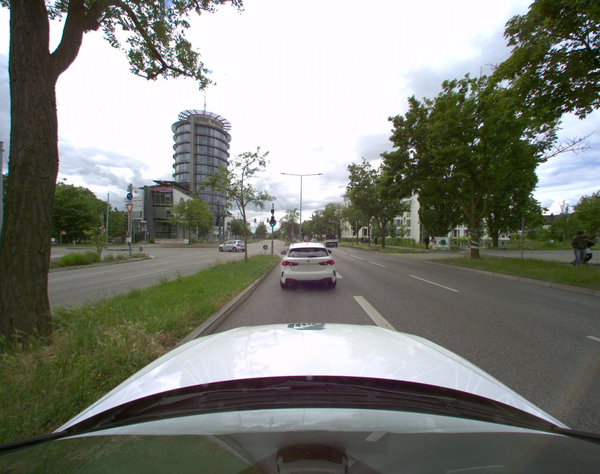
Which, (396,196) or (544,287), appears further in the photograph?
(396,196)

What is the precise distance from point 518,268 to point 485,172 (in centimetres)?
662

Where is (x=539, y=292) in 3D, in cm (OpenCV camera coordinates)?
(652, 149, 616)

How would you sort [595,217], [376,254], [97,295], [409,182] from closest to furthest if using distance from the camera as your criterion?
[97,295]
[409,182]
[376,254]
[595,217]

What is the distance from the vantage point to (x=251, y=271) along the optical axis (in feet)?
29.7

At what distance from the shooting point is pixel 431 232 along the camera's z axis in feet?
93.2

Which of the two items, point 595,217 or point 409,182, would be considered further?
point 595,217

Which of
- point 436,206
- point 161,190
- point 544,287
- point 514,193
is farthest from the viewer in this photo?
point 161,190

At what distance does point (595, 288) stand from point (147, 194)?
7258cm

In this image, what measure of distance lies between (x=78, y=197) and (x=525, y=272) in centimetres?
6564

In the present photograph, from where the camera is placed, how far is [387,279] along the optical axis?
860 centimetres

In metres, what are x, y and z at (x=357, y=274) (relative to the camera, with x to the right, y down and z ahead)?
(2.49, 1.61, 9.88)

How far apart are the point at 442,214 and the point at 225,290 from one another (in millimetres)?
28897

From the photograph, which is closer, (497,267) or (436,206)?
(497,267)

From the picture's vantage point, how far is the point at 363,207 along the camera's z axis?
29.9 m

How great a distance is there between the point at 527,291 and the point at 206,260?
60.6 ft

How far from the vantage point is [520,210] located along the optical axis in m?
25.1

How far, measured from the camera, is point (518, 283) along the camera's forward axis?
24.2 feet

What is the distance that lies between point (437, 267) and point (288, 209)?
6604 cm

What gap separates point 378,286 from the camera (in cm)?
740

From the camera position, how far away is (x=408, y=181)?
1632cm

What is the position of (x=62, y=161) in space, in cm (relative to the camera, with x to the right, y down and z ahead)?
(-313, -98, 307)

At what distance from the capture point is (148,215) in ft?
197
